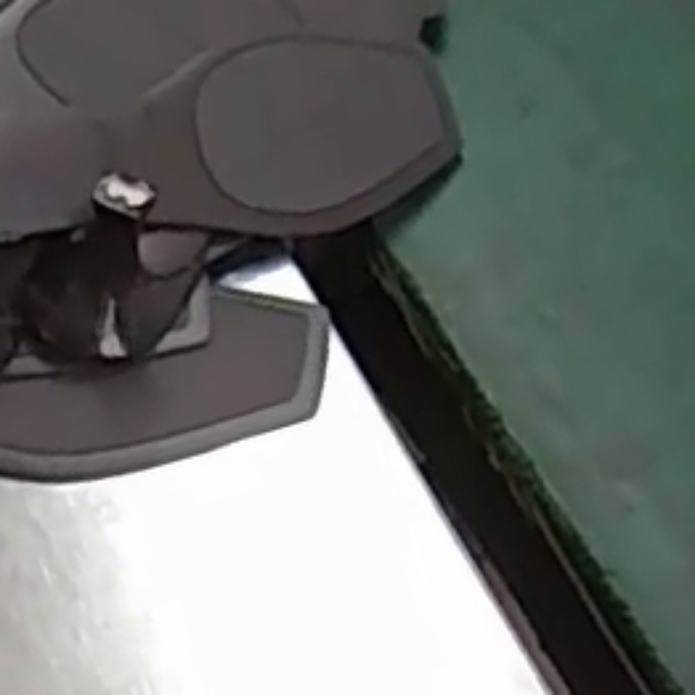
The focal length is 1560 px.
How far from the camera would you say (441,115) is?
591mm

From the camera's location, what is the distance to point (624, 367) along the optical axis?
528 mm

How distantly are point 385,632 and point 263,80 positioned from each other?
0.22 meters

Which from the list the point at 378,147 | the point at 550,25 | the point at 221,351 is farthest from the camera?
the point at 550,25

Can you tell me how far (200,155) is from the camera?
1.748 feet

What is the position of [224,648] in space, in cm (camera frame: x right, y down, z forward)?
(-3.4, 8.4, 43.2)

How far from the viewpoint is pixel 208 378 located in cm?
49.7

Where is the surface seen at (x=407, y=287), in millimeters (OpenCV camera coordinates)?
(21, -21, 555)

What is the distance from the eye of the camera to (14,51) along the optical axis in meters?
0.53

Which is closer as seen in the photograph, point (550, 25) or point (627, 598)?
point (627, 598)

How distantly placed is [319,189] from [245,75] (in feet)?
0.16

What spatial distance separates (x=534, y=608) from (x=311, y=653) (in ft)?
0.27

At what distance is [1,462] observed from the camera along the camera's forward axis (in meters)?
0.47

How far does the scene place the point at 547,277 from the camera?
0.56m

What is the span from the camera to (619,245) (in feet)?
1.86

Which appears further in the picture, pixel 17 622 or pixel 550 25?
pixel 550 25

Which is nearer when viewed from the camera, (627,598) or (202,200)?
(627,598)

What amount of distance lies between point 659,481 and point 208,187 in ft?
0.58

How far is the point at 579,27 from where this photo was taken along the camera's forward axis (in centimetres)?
64.3

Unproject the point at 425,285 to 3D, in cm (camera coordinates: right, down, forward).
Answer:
(2.7, -2.2, 55.8)

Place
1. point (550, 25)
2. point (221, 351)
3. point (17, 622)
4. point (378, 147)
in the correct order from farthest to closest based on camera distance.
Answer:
point (550, 25), point (378, 147), point (221, 351), point (17, 622)

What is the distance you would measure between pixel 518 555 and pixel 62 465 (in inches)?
5.71

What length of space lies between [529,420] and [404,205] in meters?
0.10
